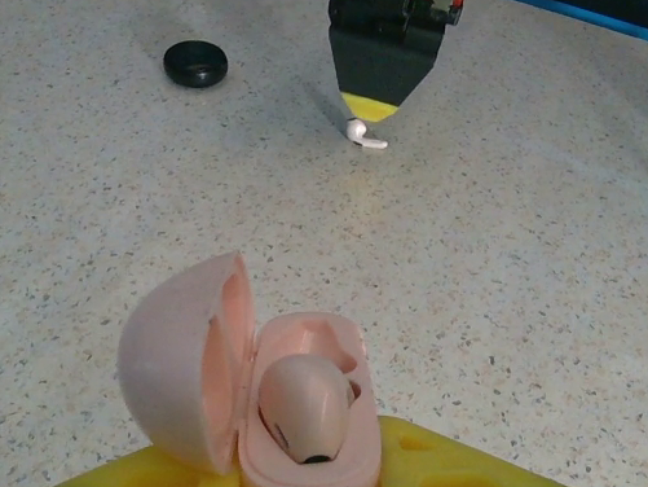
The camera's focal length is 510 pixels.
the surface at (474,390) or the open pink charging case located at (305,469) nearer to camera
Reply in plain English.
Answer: Checking the surface at (474,390) against the open pink charging case located at (305,469), the one with less depth is the open pink charging case located at (305,469).
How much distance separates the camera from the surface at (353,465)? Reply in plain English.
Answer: The range from the camera to the surface at (353,465) is 2.5in.
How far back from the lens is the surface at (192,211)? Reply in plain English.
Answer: Looking through the camera, the surface at (192,211) is about 11.9in away.
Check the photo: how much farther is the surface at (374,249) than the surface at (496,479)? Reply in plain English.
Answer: Seen from the camera, the surface at (374,249) lies further off than the surface at (496,479) by about 9.3in.
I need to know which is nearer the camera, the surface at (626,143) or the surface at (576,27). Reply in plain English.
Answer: Comparing how far the surface at (626,143) and the surface at (576,27) are from the camera, the nearer is the surface at (626,143).
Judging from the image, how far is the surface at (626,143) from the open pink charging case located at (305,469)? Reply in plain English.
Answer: The surface at (626,143) and the open pink charging case located at (305,469) sit about 17.4in from each other.
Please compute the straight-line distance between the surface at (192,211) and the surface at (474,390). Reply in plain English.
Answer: The vector from the surface at (192,211) to the surface at (474,390) has a length of 7.4in.
